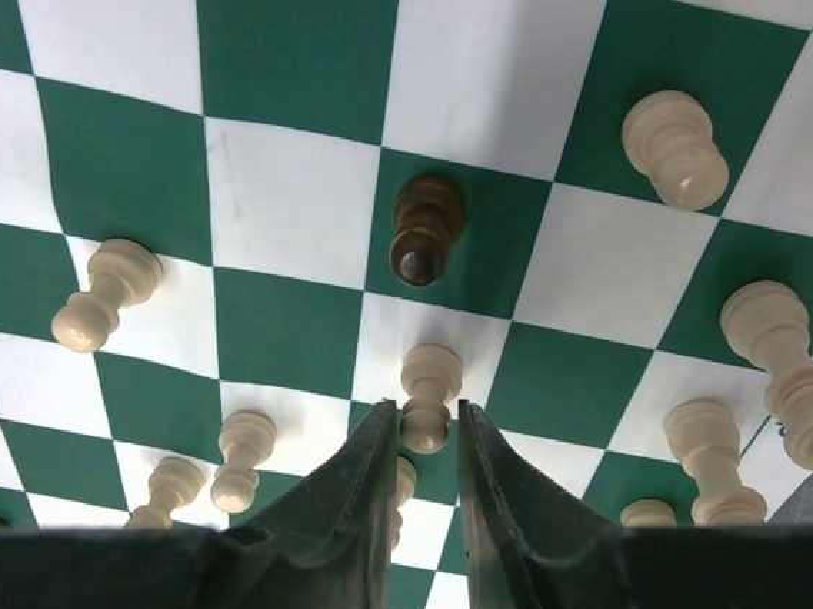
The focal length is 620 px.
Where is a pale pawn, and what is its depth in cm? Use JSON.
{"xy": [123, 265], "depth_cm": 14.3}
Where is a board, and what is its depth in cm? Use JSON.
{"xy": [216, 129], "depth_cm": 13.0}
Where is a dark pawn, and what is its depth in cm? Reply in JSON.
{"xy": [430, 208], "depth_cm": 12.4}
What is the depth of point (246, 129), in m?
0.129
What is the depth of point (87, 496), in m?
0.214
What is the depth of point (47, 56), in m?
0.124
